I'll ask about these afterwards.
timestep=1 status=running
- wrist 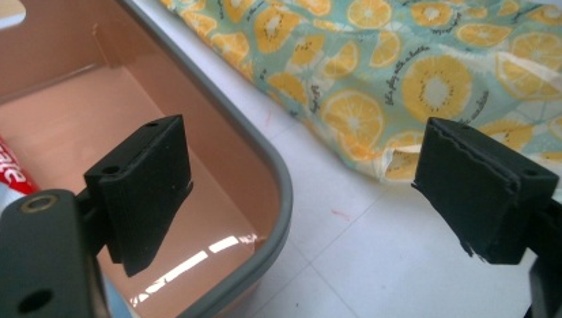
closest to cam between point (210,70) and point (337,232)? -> Point (337,232)
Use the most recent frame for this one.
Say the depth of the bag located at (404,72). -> 207 mm
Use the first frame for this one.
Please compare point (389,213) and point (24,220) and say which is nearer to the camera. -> Point (24,220)
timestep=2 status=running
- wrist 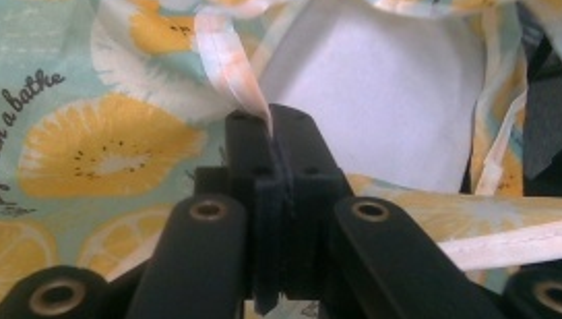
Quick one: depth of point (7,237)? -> 136 mm
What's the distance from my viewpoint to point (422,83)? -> 246 mm
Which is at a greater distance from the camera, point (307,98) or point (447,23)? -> Point (447,23)
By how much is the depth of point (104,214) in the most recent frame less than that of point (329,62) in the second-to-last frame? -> 75 mm
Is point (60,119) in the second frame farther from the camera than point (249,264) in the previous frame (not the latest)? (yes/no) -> Yes
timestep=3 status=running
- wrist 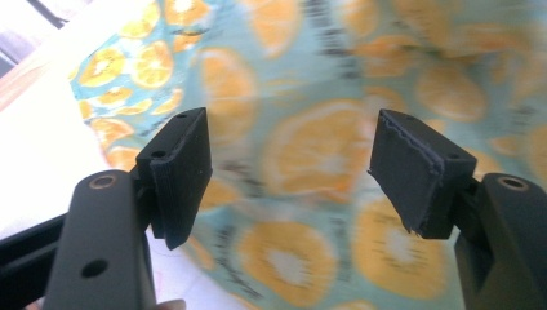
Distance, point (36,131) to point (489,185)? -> 365 mm
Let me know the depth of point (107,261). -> 51 mm
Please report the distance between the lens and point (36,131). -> 282 mm
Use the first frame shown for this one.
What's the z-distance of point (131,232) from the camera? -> 74 mm
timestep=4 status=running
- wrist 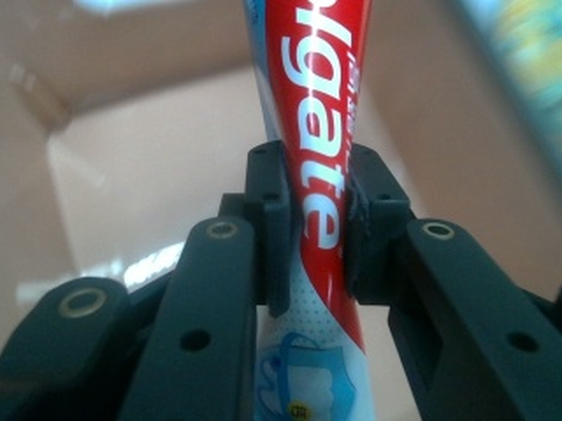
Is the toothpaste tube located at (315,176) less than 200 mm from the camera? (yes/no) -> Yes
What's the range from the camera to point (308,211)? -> 90 mm
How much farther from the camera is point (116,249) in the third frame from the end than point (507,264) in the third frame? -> 93 mm
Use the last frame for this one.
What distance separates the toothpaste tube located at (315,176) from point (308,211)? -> 8 mm
